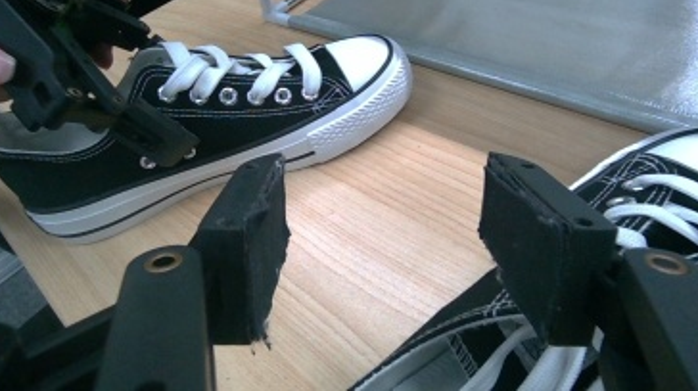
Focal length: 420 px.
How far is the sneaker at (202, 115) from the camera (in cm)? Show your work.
Actual size ≈ 23.7 cm
Edge pixels: (8, 184), (397, 48)
Size in the image = √((397 - 8)² + (184 - 48)²) = 412 px
Depth = focal length · actual size / size in the image = 420 · 23.7 / 412 = 24.2 cm
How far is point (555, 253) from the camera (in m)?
0.07
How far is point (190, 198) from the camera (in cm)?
26.8
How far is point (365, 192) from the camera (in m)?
0.25
